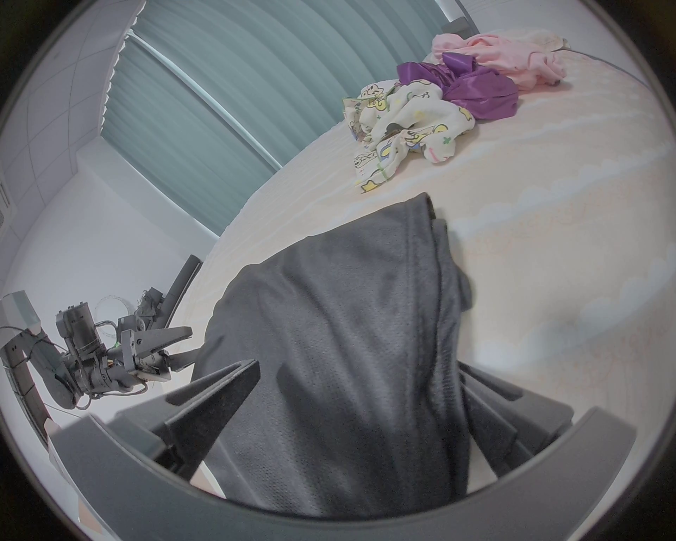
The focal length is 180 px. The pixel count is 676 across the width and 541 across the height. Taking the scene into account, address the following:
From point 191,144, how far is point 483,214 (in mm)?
2301

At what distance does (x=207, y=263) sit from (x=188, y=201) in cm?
183.1

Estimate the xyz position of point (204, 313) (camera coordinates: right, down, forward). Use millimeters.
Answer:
(-319, 103, 374)

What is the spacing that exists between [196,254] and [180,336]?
8.457 feet

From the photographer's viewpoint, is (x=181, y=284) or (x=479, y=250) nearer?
(x=479, y=250)

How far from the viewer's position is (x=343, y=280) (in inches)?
4.13

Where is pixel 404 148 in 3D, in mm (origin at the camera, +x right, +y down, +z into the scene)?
(69, -126, 160)

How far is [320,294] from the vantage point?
0.356 feet

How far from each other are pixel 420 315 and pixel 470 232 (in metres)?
0.066

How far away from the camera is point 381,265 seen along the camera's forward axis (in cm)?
9.8

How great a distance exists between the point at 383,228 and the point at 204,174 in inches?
90.43

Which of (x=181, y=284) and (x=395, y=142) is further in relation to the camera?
(x=181, y=284)

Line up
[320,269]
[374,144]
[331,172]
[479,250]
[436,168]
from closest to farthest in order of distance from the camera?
[479,250]
[320,269]
[436,168]
[374,144]
[331,172]

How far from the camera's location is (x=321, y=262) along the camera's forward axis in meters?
0.122

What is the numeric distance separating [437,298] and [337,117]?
62.71 inches

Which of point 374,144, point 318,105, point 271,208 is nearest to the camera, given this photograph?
point 374,144

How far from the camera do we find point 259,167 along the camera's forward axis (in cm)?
151.3

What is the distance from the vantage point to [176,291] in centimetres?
176.4

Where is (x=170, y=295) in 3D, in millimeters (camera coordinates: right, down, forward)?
(-1990, 287, 1695)

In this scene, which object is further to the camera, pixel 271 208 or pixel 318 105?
pixel 318 105

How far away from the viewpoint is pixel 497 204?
0.293ft

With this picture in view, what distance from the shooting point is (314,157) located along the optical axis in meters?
0.566

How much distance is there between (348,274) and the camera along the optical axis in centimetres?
10.5
